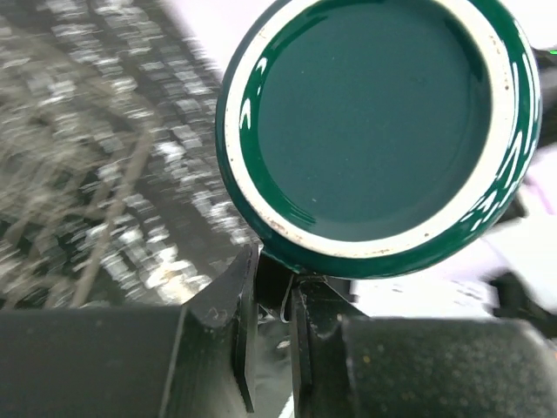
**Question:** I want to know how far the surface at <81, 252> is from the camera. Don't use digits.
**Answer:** eighteen inches

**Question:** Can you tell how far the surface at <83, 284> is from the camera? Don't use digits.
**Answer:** eighteen inches

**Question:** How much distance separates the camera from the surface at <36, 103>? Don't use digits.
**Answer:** twenty inches

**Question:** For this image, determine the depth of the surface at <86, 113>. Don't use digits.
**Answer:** twenty-two inches

